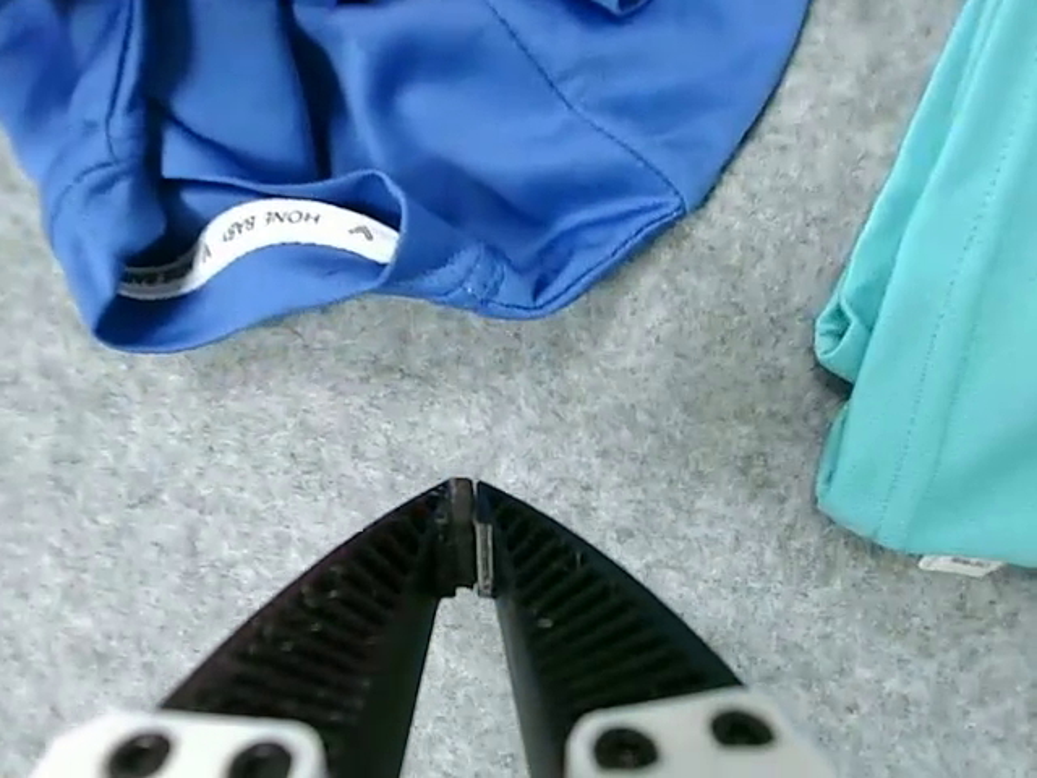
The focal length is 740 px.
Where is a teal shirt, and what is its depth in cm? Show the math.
Pixel: (927, 324)
Opposite edges: (926, 91), (926, 553)
Apparent span = 553 - 91 = 462 px
Physical span: about 9.0 cm
Depth = focal length * physical span / apparent span = 740 * 9.0 / 462 = 14.4 cm
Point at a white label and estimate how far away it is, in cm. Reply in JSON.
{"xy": [256, 226], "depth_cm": 14.9}
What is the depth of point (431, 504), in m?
0.128
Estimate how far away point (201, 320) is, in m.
0.167
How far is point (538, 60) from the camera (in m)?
0.151
